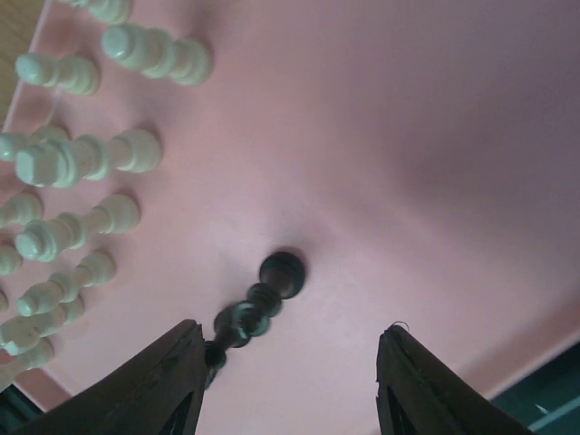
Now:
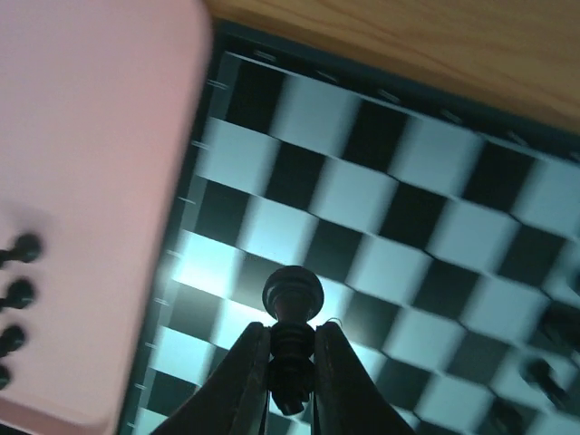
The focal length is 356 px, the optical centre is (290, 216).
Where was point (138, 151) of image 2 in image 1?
[471, 286]
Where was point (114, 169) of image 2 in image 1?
[417, 290]
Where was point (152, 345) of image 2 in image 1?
out of view
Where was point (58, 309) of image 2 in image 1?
[236, 400]
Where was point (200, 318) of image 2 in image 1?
out of view
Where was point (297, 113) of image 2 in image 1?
out of view
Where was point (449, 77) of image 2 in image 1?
out of view
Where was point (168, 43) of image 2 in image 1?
out of view
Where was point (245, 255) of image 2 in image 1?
out of view
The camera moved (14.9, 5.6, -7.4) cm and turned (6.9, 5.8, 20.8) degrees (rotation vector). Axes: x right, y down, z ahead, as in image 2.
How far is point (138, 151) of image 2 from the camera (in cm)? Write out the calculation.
Match in image 1: (471, 286)
Lens distortion: small
Without the rotation = (471, 286) rotated by (-6.9, -5.8, -20.8) degrees = (451, 265)
Disparity in x = 451 - 138 = 313 px
Pixels from centre = 451 - 290 = 161 px
Depth = (focal length · move right - pixels from centre · move ahead) / disparity = (356 · 14.9 - 161 · (-7.4)) / 313 = (5304.4 - (-1191.4)) / 313 = 6495.8 / 313 = 20.8 cm
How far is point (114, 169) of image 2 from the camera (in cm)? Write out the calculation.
Match in image 1: (417, 290)
Lens distortion: small
Without the rotation = (417, 290) rotated by (-6.9, -5.8, -20.8) degrees = (406, 288)
Disparity in x = 406 - 114 = 292 px
Pixels from centre = 406 - 290 = 116 px
Depth = (focal length · move right - pixels from centre · move ahead) / disparity = (356 · 14.9 - 116 · (-7.4)) / 292 = (5304.4 - (-858.4)) / 292 = 6162.8 / 292 = 21.1 cm
